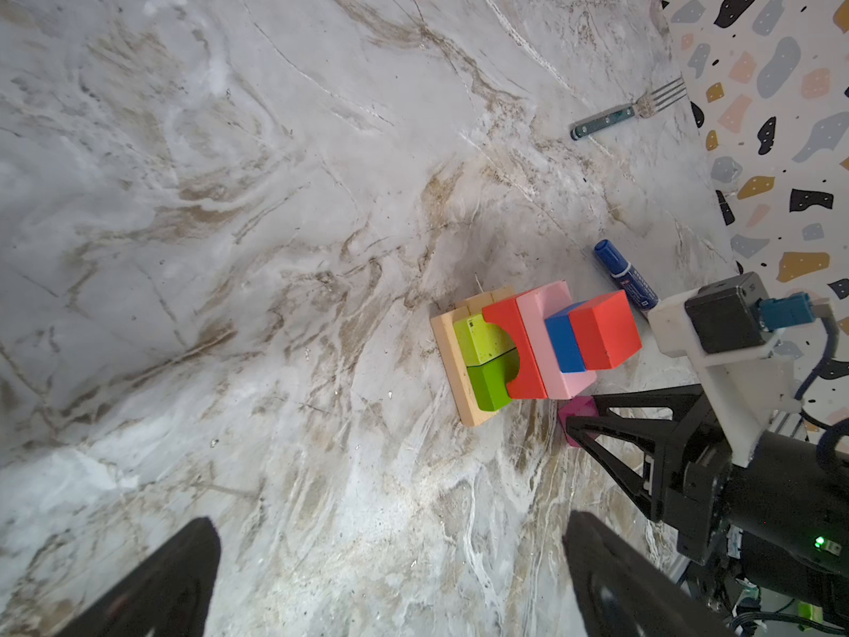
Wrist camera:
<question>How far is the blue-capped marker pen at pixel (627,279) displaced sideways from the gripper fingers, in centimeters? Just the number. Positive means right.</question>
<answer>23.4</answer>
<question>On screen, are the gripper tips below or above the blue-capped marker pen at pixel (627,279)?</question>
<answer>Below.</answer>
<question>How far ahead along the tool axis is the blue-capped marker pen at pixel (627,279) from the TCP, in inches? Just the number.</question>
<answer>10.9</answer>
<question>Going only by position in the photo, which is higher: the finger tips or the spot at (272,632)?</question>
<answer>The finger tips.</answer>
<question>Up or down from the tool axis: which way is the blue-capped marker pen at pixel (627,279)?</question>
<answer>down</answer>
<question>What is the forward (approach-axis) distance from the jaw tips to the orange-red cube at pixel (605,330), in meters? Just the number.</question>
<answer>0.097</answer>
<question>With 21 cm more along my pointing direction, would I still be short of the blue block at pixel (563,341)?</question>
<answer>Nope.</answer>
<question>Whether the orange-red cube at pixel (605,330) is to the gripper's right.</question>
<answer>Yep.</answer>
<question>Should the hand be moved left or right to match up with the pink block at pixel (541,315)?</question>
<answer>right</answer>
